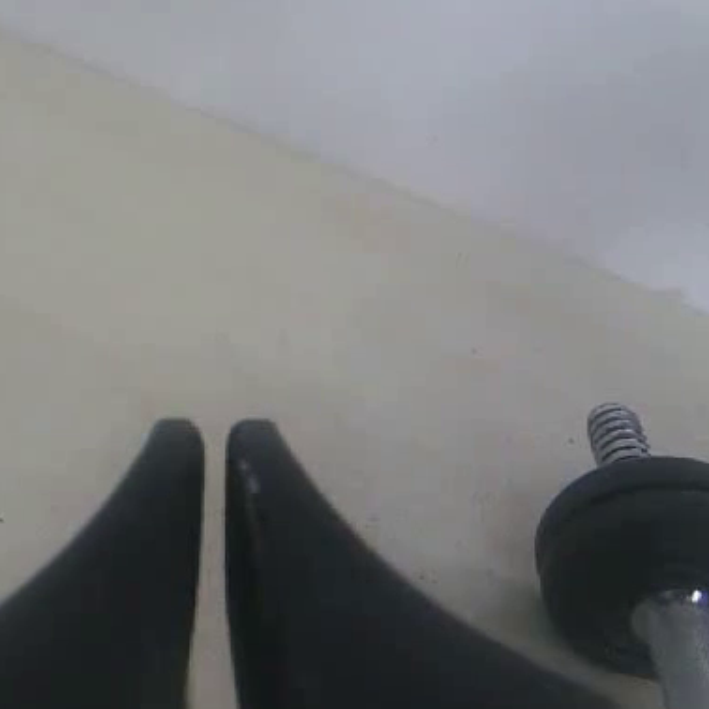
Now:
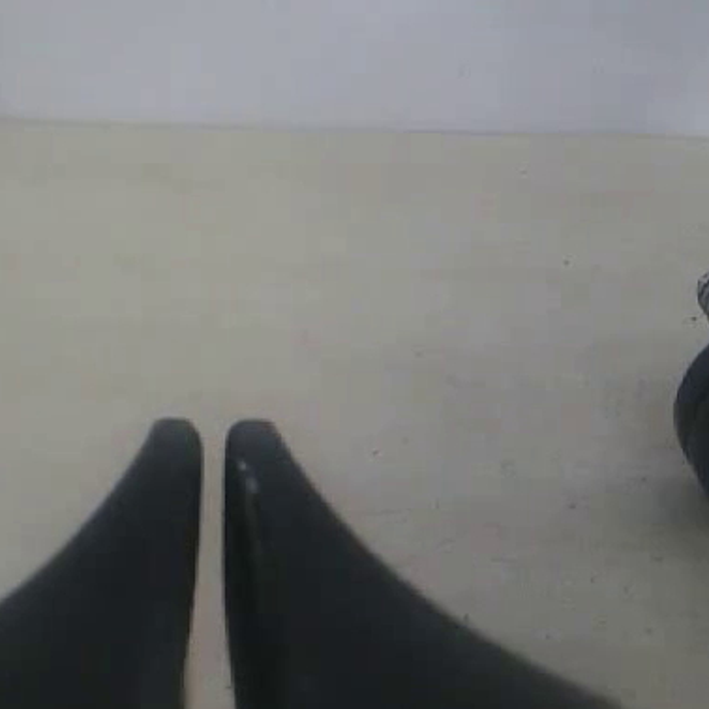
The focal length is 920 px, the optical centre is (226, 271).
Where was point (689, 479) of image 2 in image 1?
[532, 587]
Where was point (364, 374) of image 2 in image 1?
[267, 395]
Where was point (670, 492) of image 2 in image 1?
[510, 593]
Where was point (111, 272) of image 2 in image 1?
[53, 216]
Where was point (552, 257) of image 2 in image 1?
[464, 343]
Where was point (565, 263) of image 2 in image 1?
[474, 352]
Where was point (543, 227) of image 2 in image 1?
[463, 312]
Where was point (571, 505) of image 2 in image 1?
[420, 577]
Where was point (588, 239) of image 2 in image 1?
[500, 336]
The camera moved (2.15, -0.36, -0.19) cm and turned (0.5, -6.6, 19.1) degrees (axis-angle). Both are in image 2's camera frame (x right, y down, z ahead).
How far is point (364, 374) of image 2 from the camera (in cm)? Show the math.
In image 1: (267, 395)
Lens distortion: small
Without the rotation = (267, 395) rotated by (-0.5, 6.6, -19.1) degrees = (413, 367)
Parallax in x = 413 − 364 = 49 px
Pixels from centre = 413 − 226 = 187 px
Depth = (focal length × move right − pixels from centre × move ahead) / parallax = (920 × 2.15 − 187 × (-0.19)) / 49 = (1978 − (-35.53)) / 49 = 2013.53 / 49 = 41.1 cm
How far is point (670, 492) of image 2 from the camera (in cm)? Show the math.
In image 1: (510, 593)
Lens distortion: small
Without the rotation = (510, 593) rotated by (-0.5, 6.6, -19.1) degrees = (728, 484)
Parallax in x = 728 − 670 = 58 px
Pixels from centre = 728 − 226 = 502 px
Depth = (focal length × move right − pixels from centre × move ahead) / parallax = (920 × 2.15 − 502 × (-0.19)) / 58 = (1978 − (-95.38)) / 58 = 2073.38 / 58 = 35.7 cm
